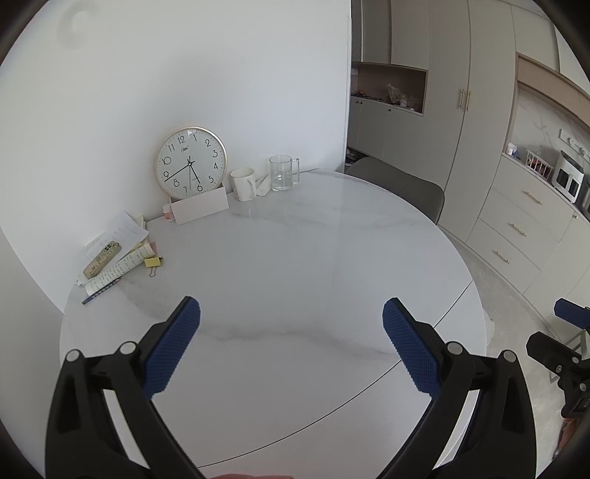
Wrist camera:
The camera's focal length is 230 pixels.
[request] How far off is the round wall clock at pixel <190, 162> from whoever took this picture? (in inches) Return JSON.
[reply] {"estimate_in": 26.2}
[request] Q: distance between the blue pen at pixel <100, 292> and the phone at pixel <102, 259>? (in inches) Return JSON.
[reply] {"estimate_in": 4.6}
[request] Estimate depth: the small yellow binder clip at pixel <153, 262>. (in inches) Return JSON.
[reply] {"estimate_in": 21.4}
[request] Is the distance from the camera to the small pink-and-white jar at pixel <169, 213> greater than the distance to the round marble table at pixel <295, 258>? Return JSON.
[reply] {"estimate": true}
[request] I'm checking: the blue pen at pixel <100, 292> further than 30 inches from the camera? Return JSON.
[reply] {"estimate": false}
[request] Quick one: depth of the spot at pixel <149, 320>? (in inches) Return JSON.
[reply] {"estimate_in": 16.8}
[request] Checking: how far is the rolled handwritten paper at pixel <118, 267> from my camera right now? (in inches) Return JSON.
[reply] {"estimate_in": 20.1}
